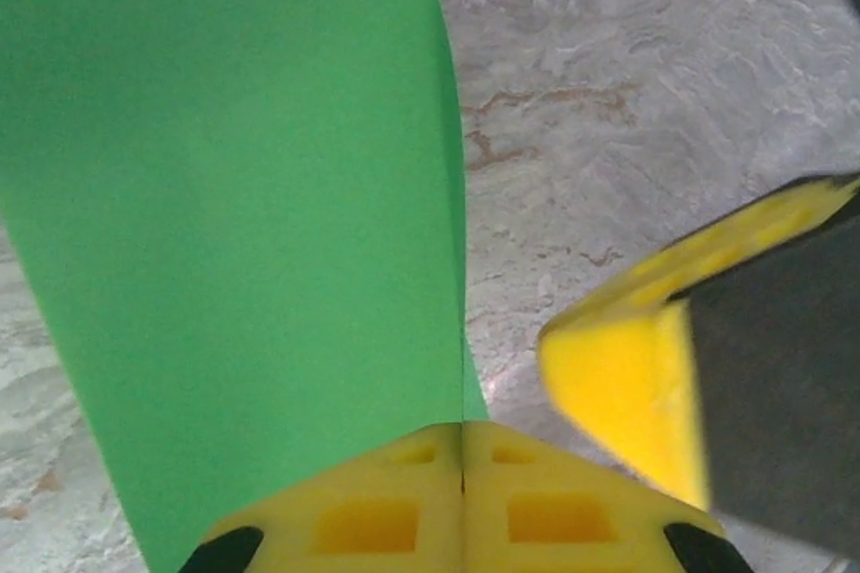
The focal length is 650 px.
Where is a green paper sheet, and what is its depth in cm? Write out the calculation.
Position in the image: (184, 27)
Edges: (4, 219), (444, 35)
Apparent size = √((444 - 4)² + (219 - 35)²) = 477 px
Real size ≈ 11.3 cm
Distance = focal length · real size / apparent size = 650 · 11.3 / 477 = 15.4 cm
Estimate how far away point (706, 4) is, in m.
0.22
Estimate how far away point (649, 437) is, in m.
0.11
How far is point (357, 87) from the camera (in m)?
0.17
